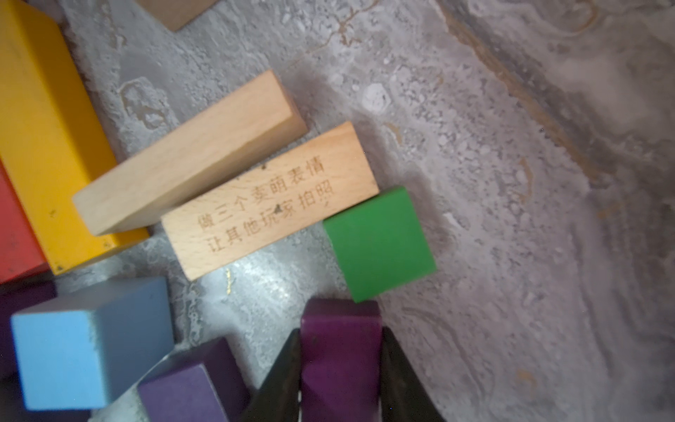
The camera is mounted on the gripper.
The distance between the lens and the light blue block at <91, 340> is 7.3 cm.
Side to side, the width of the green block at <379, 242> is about 3.0 cm.
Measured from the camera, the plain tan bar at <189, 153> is 7.2 cm away.
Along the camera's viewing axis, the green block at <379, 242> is 8.0 cm out.
